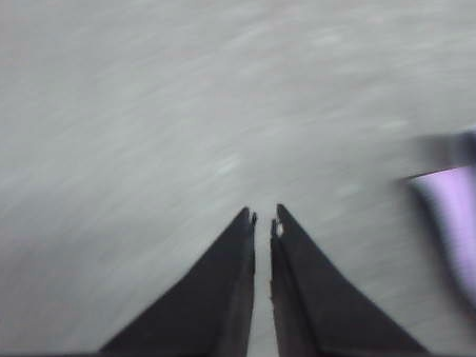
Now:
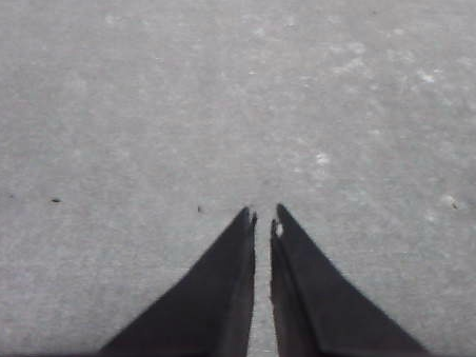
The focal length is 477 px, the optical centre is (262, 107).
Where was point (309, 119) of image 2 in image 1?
[210, 110]
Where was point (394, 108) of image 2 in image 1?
[295, 83]
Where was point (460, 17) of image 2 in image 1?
out of view
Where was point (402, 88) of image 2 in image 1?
[303, 56]
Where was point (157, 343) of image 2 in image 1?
on the gripper
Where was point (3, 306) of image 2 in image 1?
out of view
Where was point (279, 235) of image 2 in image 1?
on the gripper
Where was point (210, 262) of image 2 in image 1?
on the gripper
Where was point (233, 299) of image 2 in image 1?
on the gripper
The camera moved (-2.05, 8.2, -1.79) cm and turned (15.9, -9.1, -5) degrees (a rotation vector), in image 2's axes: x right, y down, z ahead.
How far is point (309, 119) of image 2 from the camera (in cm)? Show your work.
Match in image 1: (210, 110)
Lens distortion: small
Without the rotation = (210, 110) rotated by (-15.9, 9.1, 5) degrees = (280, 244)
Disparity in y = 244 - 119 = 125 px
Pixels from centre = 244 - 107 = 137 px
Depth = (focal length * move down - pixels from centre * move ahead) / disparity = (477 * 8.2 - 137 * (-1.79)) / 125 = (3911.4 - (-245.23)) / 125 = 4156.63 / 125 = 33.3 cm
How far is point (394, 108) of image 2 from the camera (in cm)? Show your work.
Match in image 1: (295, 83)
Lens distortion: small
Without the rotation = (295, 83) rotated by (-15.9, 9.1, 5) degrees = (371, 225)
Disparity in y = 225 - 108 = 117 px
Pixels from centre = 225 - 107 = 118 px
Depth = (focal length * move down - pixels from centre * move ahead) / disparity = (477 * 8.2 - 118 * (-1.79)) / 117 = (3911.4 - (-211.22)) / 117 = 4122.62 / 117 = 35.2 cm
